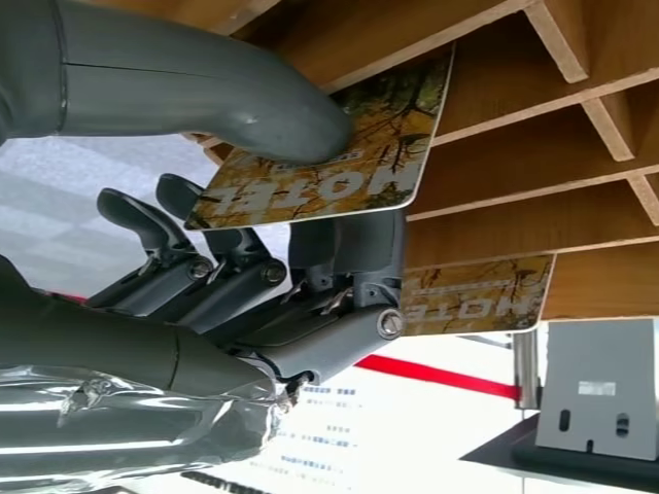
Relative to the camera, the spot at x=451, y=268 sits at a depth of 16.6cm.
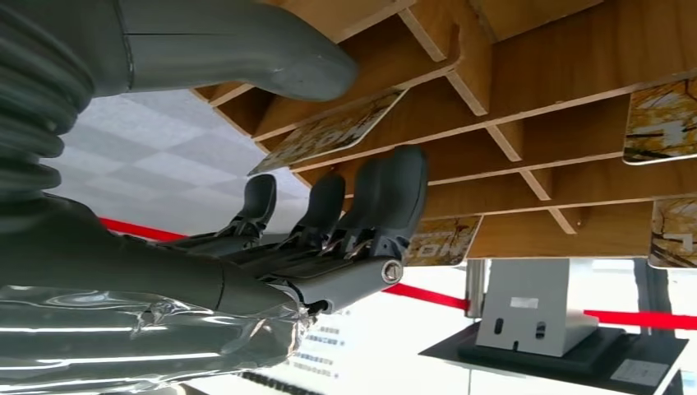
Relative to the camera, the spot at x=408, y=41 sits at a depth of 12.9cm.
